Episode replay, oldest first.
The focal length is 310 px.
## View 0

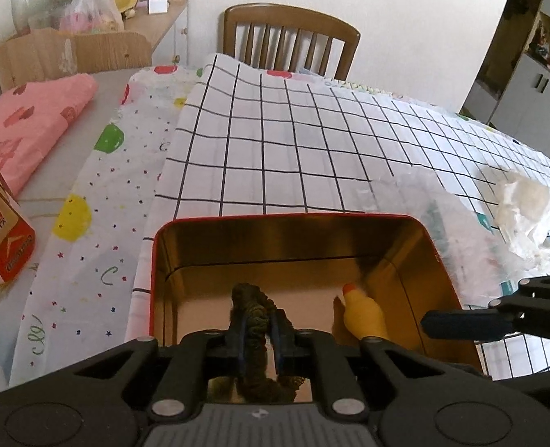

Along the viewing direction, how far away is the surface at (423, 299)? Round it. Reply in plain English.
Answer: Seen from the camera, the surface at (423, 299) lies at a depth of 20 cm.
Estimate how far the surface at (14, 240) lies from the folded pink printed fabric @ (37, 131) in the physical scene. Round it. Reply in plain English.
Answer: From the folded pink printed fabric @ (37, 131) to the surface at (14, 240) it is 18 cm.
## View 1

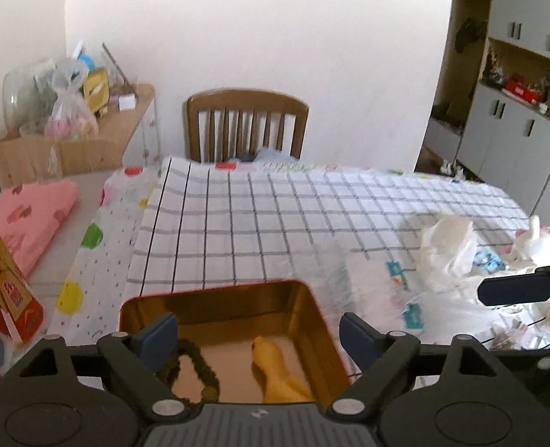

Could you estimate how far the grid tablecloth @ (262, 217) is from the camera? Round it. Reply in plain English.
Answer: The scene depth at the grid tablecloth @ (262, 217) is 48 cm.
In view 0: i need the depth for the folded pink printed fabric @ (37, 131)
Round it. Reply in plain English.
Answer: From the look of it, the folded pink printed fabric @ (37, 131) is 27 cm from the camera.
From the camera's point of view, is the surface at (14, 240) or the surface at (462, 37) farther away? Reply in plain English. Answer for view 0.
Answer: Depth comparison of the surface at (462, 37) and the surface at (14, 240): the farther is the surface at (462, 37).
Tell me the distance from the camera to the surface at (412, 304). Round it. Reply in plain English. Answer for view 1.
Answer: Measured from the camera, the surface at (412, 304) is 33 cm away.
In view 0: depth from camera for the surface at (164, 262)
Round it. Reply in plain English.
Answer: The depth of the surface at (164, 262) is 17 cm.
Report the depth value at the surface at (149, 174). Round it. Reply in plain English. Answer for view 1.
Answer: From where the picture was taken, the surface at (149, 174) is about 56 cm away.
